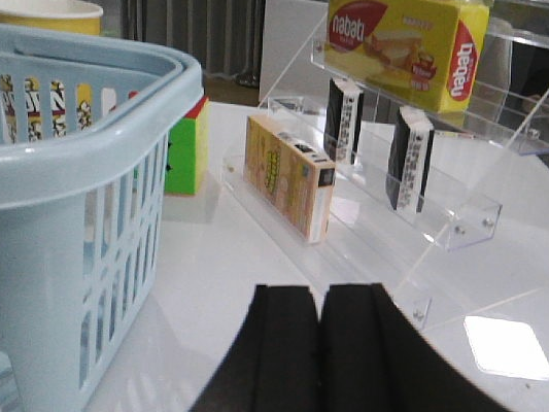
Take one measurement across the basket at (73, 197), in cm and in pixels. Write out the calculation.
True size ≈ 24.0 cm
Opposite edges: (92, 37), (92, 392)
Size in the image = 392 − 37 = 355 px
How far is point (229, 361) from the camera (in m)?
0.086
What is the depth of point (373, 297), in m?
0.108
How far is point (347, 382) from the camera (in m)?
0.084
